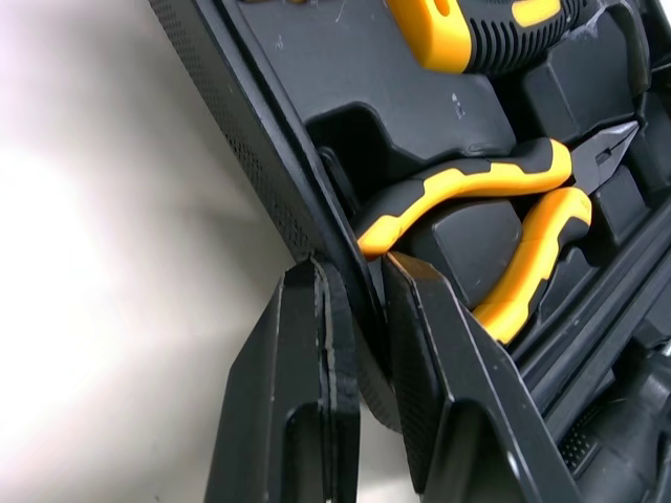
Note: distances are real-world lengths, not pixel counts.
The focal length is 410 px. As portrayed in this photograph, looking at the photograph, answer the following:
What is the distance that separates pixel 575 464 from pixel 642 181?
5.12 inches

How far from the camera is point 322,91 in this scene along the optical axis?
10.1 centimetres

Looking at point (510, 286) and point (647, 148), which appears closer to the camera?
point (510, 286)

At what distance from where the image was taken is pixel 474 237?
4.65 inches

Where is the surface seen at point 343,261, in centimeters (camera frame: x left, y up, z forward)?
(-0.2, -0.2, 8.9)

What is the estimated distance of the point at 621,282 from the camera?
143mm

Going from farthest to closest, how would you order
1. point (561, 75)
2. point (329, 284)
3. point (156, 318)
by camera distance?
point (561, 75), point (156, 318), point (329, 284)

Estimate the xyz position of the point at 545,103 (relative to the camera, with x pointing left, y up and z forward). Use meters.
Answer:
(-0.076, 0.054, 0.149)

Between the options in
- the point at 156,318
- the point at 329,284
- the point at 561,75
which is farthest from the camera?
the point at 561,75

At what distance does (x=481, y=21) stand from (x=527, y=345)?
0.331 ft

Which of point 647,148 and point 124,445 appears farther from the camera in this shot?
point 647,148

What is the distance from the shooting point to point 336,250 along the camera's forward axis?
89 mm

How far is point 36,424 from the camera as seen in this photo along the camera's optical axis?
90 mm

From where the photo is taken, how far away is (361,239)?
9.8cm

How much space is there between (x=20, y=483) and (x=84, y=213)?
6.3 cm

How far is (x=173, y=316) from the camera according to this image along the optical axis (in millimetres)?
107

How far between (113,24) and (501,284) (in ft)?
0.475

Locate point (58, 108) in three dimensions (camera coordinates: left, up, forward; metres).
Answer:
(0.078, 0.040, 0.115)

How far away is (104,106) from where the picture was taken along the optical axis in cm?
12.0

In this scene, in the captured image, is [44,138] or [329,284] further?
[44,138]

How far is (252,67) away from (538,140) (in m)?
0.100

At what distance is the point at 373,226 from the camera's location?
0.100 metres

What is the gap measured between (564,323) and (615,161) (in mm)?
81
